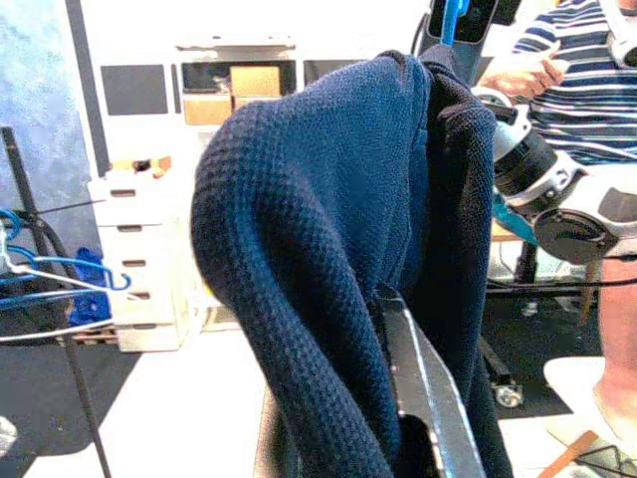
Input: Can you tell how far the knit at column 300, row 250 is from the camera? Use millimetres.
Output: 61 millimetres
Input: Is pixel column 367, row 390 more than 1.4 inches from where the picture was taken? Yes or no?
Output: yes
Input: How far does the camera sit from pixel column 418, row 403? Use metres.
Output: 0.063 metres
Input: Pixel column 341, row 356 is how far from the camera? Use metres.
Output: 0.063 metres
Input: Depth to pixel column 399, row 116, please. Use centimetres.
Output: 10.5 centimetres
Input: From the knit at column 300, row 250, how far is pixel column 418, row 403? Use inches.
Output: 1.2 inches
